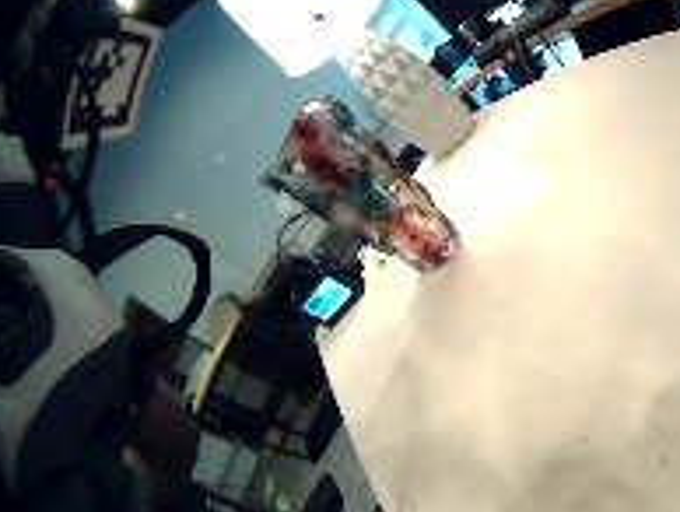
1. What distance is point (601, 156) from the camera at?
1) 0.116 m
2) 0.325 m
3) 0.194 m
3
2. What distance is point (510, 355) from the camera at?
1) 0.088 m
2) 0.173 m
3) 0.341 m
2
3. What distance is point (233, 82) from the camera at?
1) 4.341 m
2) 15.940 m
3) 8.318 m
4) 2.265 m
4
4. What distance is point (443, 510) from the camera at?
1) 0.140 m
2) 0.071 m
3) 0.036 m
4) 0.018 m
1
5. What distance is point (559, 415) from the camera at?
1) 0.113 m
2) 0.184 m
1
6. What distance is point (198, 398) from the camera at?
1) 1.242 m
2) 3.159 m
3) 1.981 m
3
